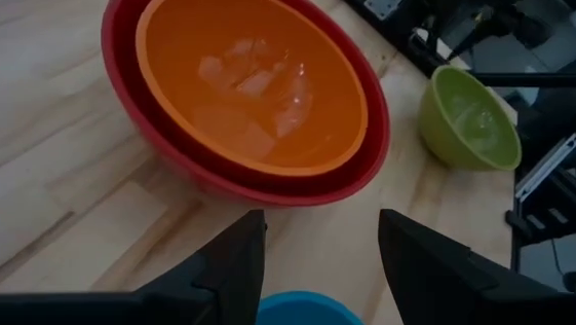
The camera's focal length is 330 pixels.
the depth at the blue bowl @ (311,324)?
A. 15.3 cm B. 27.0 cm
B

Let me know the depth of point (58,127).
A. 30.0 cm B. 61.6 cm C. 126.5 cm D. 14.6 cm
A

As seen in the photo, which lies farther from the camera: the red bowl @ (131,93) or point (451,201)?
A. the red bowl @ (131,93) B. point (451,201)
B

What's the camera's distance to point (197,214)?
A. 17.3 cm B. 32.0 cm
B

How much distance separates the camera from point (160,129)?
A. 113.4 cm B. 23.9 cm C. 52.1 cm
B

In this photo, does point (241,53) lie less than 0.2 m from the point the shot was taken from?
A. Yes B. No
B

